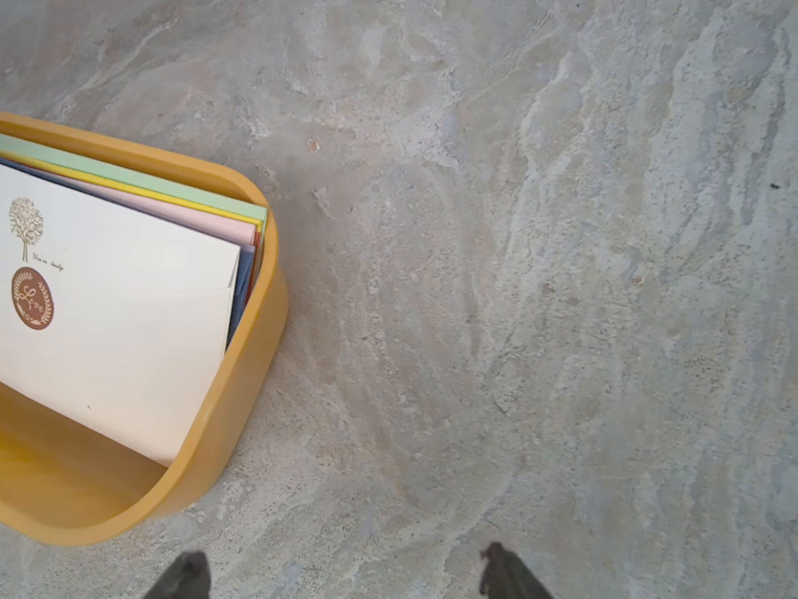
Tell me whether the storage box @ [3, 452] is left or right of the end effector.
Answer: Left, no doubt.
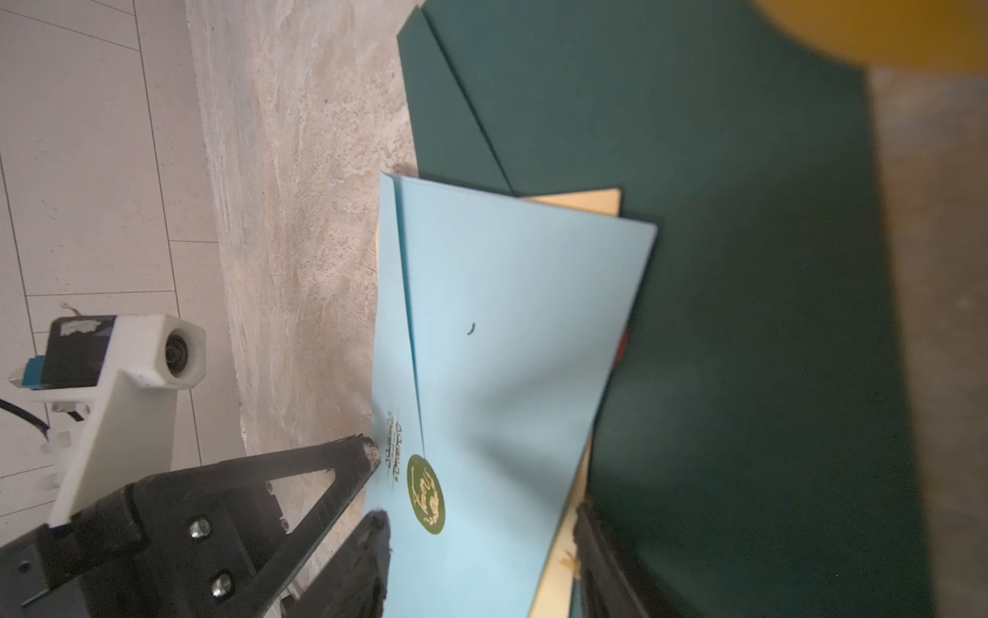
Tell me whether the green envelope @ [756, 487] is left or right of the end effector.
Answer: Right, no doubt.
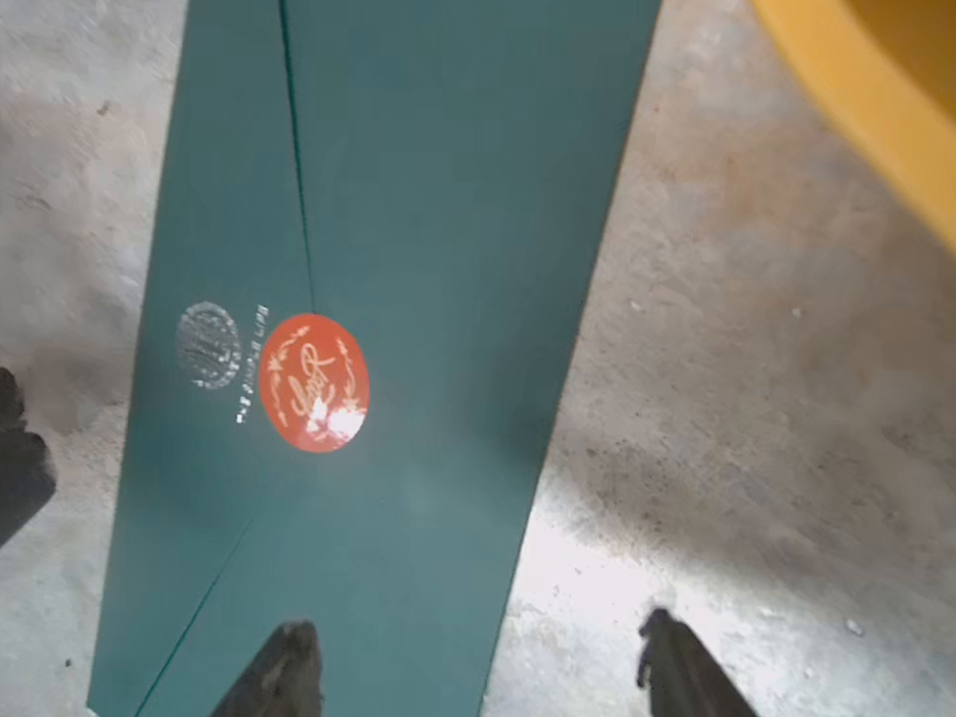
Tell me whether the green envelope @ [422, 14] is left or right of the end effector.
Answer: Left, no doubt.
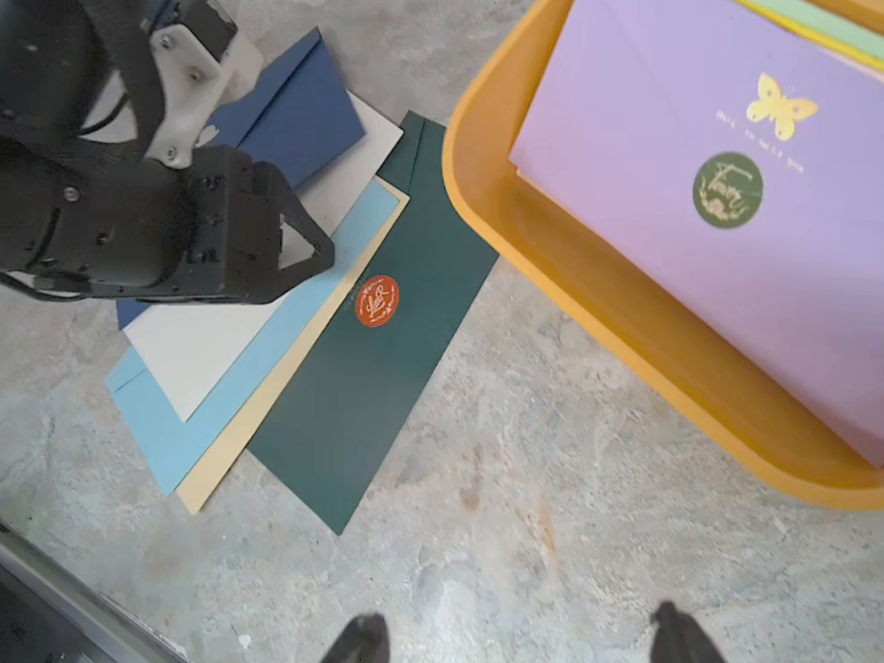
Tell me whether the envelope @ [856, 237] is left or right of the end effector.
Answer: Right, no doubt.
